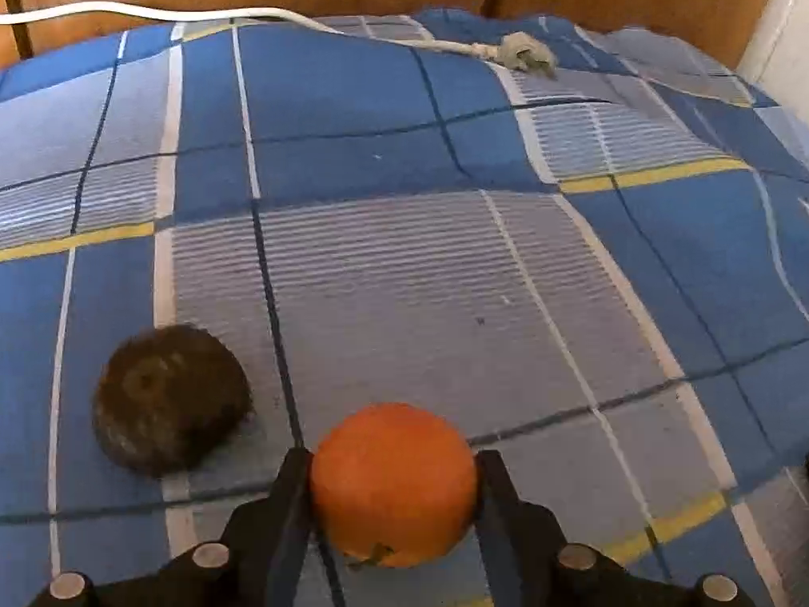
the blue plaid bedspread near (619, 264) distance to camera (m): 0.194
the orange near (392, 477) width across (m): 0.036
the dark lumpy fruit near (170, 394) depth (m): 0.114
